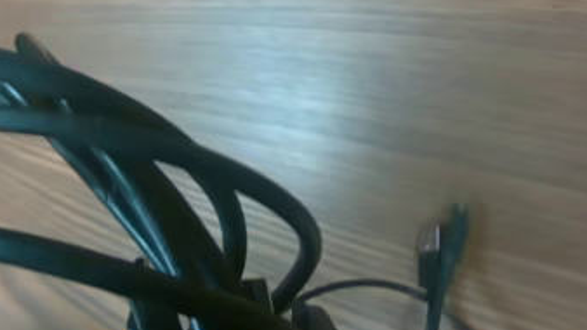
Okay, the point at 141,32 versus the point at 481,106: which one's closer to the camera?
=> The point at 481,106 sits closer.
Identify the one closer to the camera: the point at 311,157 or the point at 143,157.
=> I'd say the point at 143,157.
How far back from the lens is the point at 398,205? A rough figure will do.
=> Roughly 30 cm.
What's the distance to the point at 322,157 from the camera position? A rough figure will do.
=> Estimated at 33 cm.
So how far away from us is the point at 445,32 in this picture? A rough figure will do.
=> It's 30 cm away.
